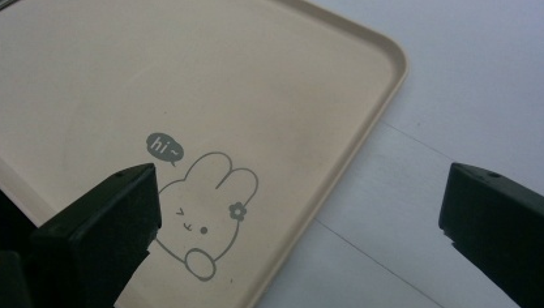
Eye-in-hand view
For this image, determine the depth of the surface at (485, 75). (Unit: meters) 0.234m
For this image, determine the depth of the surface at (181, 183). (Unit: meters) 0.195m
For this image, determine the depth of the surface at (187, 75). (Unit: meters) 0.239m
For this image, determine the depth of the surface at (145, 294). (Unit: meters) 0.165m
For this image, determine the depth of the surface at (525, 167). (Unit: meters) 0.198m
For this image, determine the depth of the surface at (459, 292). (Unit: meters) 0.165m
